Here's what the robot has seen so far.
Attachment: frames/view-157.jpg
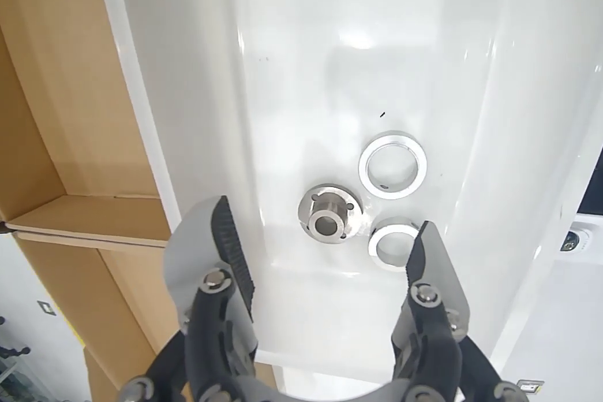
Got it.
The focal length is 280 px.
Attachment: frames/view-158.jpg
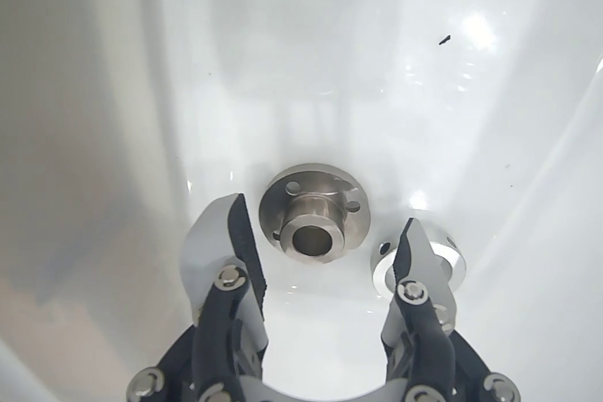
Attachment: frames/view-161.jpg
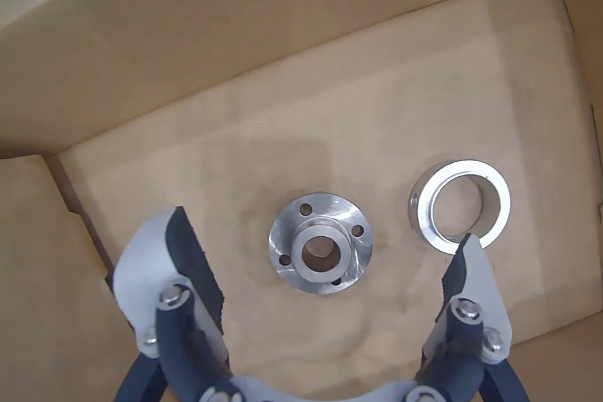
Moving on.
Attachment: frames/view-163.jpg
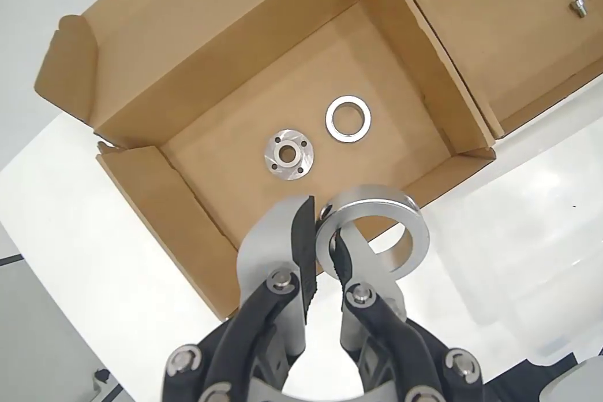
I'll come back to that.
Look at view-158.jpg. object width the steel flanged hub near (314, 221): 2 in
